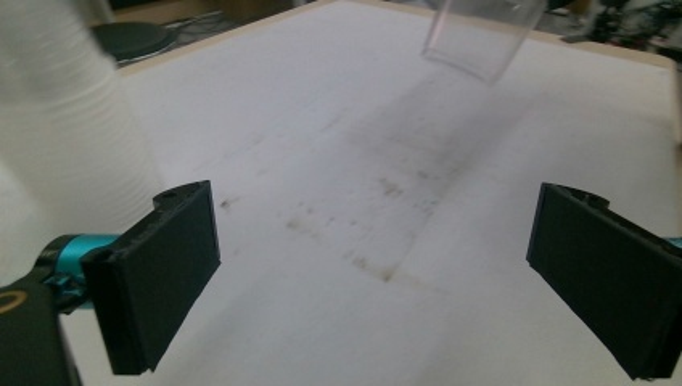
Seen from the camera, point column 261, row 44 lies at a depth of 46.3 cm.
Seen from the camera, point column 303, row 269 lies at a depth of 20.2 cm.
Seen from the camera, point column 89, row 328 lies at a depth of 17.3 cm.
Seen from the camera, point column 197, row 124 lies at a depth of 31.4 cm.
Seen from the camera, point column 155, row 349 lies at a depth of 6.7 cm.
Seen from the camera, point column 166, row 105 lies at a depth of 33.9 cm.
